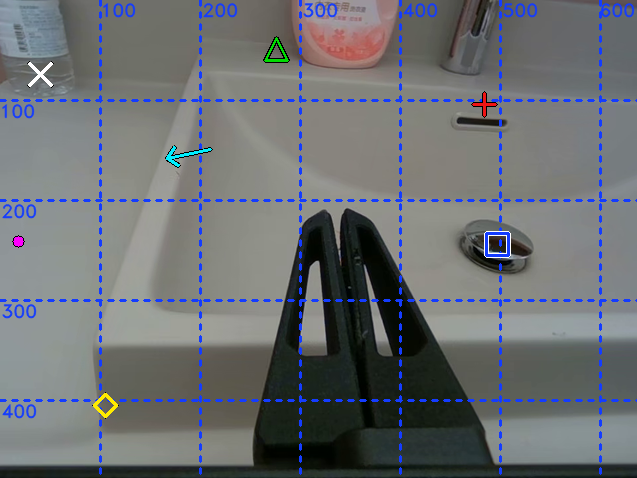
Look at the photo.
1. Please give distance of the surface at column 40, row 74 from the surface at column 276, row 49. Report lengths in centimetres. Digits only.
25.1
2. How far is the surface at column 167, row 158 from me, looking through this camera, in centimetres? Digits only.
23.8
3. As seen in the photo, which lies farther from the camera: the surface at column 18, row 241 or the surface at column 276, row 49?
surface at column 276, row 49
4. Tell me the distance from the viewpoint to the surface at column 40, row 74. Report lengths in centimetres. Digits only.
43.0
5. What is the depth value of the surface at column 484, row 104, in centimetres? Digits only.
46.2
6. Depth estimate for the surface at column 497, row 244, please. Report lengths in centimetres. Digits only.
41.9
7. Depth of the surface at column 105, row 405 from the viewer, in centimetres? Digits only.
16.7
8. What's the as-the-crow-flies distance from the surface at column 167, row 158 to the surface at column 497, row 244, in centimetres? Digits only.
31.7
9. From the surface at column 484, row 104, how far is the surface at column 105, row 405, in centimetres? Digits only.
44.5
